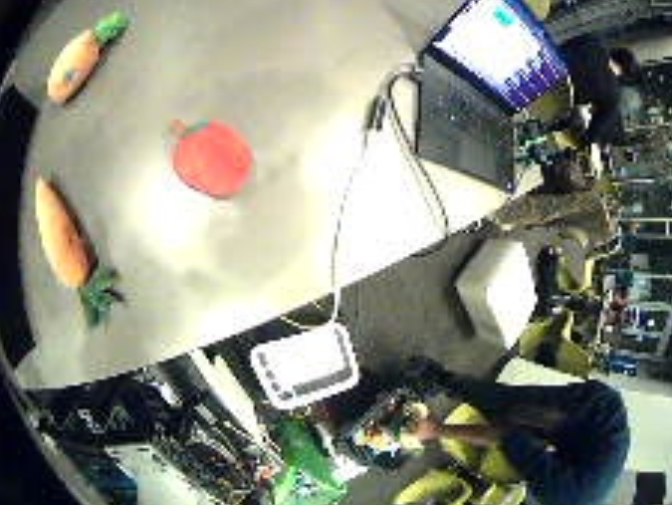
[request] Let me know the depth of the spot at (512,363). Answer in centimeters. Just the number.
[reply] 151.9
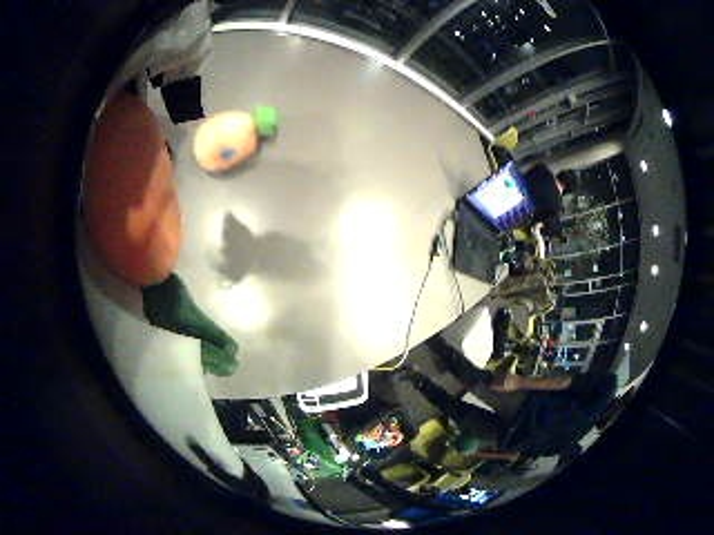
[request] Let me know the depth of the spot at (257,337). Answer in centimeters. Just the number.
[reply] 19.4
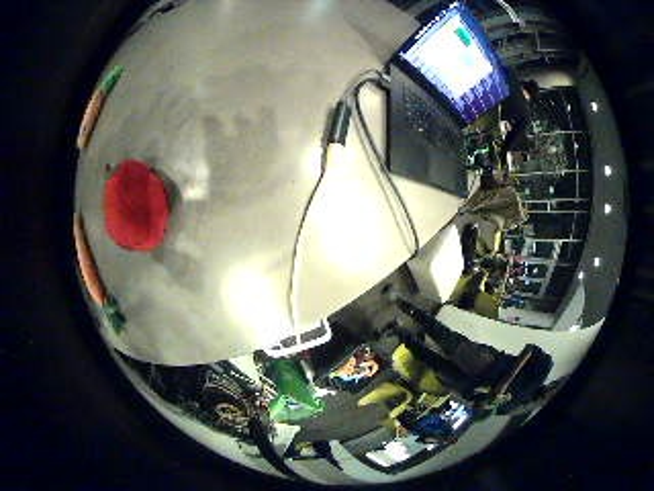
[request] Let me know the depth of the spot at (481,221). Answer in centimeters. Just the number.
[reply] 230.4
